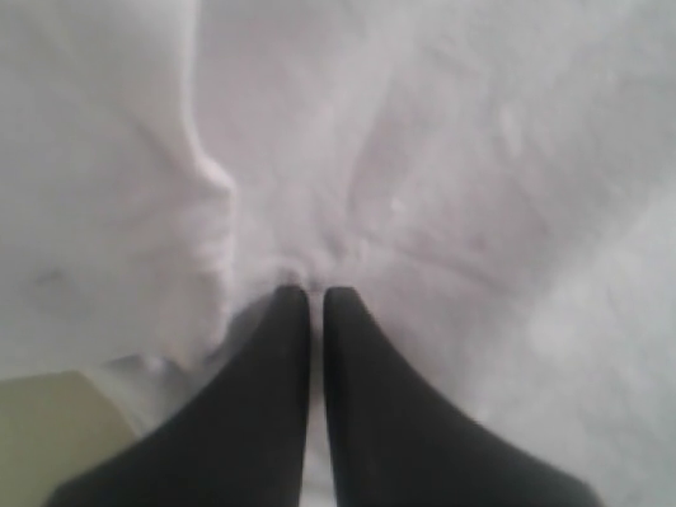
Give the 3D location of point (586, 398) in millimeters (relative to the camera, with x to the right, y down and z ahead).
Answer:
(62, 36, 162)

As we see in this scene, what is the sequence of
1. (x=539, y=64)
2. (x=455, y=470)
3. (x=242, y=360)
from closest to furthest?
(x=455, y=470)
(x=242, y=360)
(x=539, y=64)

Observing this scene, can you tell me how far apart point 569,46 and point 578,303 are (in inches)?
2.30

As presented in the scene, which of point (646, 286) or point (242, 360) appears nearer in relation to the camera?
point (242, 360)

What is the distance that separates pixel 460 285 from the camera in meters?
0.14

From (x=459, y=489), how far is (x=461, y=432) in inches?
0.47

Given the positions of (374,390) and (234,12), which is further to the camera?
(234,12)

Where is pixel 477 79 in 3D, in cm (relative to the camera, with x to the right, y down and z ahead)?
(2.8, -3.5, 12.4)

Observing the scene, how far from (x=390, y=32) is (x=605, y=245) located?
2.73 inches

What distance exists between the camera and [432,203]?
0.430 feet

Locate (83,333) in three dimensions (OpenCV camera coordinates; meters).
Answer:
(-0.050, 0.016, 0.124)

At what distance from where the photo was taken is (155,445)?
72 millimetres

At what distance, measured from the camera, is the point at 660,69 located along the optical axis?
13.2 centimetres

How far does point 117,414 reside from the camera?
5.17 inches

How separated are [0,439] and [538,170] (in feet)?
0.40

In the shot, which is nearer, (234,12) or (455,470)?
(455,470)

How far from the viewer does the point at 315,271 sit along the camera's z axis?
0.13 meters

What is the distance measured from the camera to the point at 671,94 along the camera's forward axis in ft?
0.44

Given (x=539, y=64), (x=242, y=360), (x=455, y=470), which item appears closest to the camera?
(x=455, y=470)

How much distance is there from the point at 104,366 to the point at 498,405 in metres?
0.09

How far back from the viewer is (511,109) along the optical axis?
0.420ft

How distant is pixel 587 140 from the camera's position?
0.436 ft
